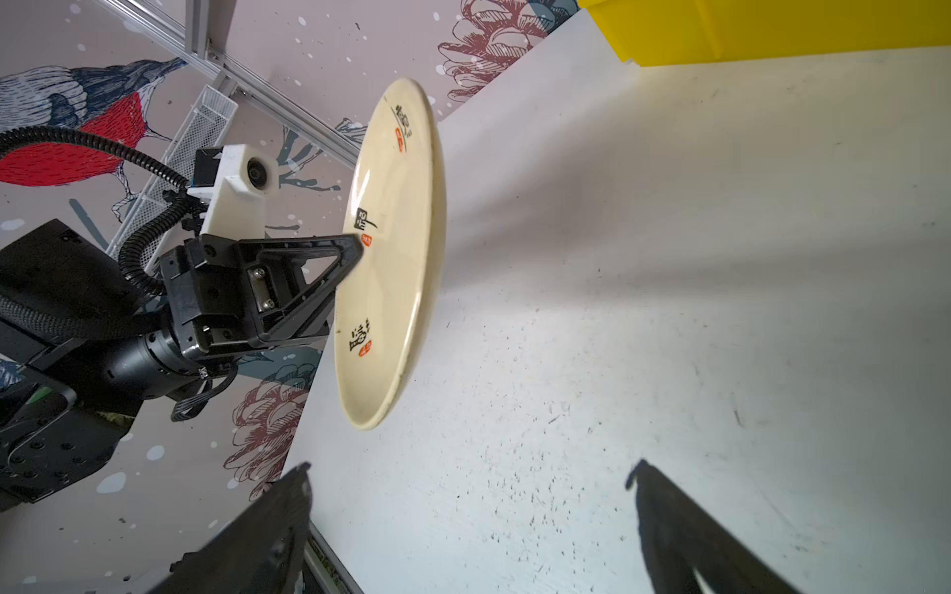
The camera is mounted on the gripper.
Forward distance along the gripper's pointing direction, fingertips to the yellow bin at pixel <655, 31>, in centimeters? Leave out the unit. 28.0
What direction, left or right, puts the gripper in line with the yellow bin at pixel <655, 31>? right
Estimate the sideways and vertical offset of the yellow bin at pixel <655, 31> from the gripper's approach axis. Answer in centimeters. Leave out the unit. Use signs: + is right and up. (15.1, 14.6)
